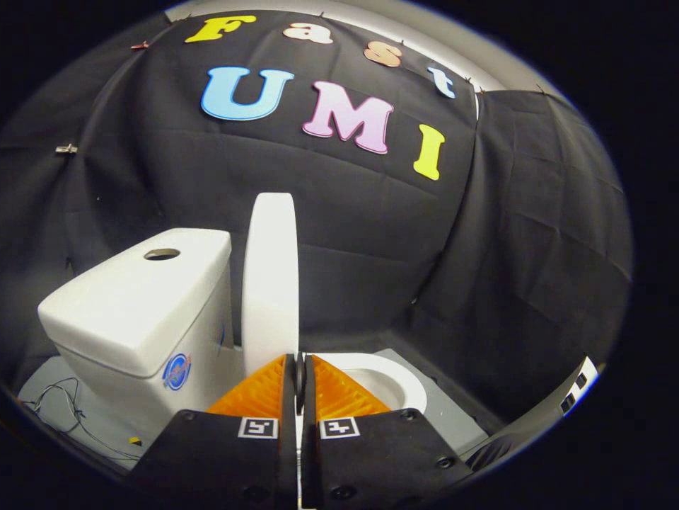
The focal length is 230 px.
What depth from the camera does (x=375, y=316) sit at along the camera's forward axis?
1253mm

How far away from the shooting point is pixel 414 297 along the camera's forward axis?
1.291 m

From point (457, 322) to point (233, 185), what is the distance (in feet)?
4.428

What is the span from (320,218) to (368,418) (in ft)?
2.825

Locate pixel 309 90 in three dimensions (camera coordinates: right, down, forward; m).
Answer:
(-0.077, -0.738, 0.653)

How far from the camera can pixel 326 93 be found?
68.0 centimetres

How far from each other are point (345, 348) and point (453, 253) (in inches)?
35.51

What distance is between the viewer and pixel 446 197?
105.3cm

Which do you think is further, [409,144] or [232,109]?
[409,144]

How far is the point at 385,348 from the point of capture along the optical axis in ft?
4.489

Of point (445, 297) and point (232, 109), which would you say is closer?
point (232, 109)

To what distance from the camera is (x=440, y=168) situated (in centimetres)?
97.8

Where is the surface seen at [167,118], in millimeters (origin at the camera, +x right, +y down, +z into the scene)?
(-598, -600, 501)

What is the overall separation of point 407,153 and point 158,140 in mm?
1029

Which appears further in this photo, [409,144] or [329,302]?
[329,302]

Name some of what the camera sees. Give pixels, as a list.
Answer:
- white ceramic cistern (139, 304)
- white plastic toilet lid (270, 283)

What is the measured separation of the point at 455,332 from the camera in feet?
3.690

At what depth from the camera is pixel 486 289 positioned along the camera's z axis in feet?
3.239
